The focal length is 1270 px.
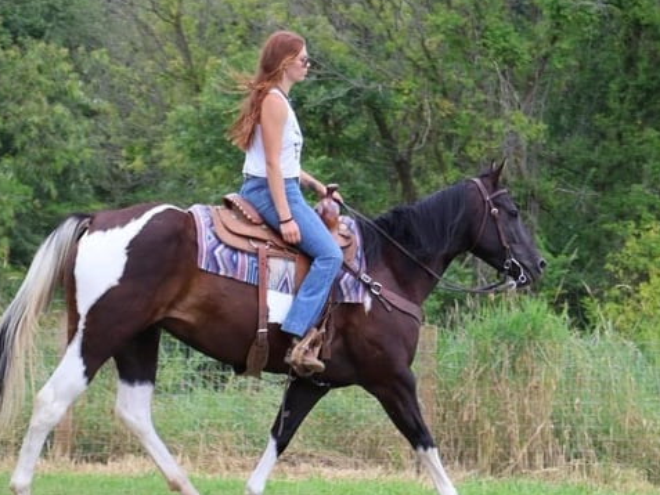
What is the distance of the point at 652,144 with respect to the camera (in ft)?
78.8

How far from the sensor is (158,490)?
893 cm

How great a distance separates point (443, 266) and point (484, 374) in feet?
10.6

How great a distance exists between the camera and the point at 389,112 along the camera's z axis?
73.4 feet

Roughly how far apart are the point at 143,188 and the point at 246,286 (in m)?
21.4

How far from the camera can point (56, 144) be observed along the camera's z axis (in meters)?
18.3

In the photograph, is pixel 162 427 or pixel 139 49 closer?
pixel 162 427

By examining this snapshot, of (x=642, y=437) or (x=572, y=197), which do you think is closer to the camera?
(x=642, y=437)

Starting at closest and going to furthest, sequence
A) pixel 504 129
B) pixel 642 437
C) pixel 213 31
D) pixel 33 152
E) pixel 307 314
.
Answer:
pixel 307 314 → pixel 642 437 → pixel 33 152 → pixel 504 129 → pixel 213 31

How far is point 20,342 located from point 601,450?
17.6 ft

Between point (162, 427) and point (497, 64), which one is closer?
point (162, 427)

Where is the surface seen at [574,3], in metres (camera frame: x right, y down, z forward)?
(4.38, -4.37, 22.66)

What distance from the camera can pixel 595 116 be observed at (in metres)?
25.0

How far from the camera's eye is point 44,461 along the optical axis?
11104 millimetres

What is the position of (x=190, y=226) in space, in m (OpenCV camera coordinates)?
(-0.81, -0.12, 7.44)

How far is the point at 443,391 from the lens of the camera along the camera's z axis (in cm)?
1109

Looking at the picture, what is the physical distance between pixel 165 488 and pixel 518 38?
1528 centimetres

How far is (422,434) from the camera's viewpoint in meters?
7.57

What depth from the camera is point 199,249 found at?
24.3 feet

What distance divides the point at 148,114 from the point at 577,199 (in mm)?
9974

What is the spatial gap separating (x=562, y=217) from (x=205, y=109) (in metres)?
7.31

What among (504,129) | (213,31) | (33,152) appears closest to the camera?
(33,152)

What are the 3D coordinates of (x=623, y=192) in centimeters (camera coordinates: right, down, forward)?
(559, -105, 2404)
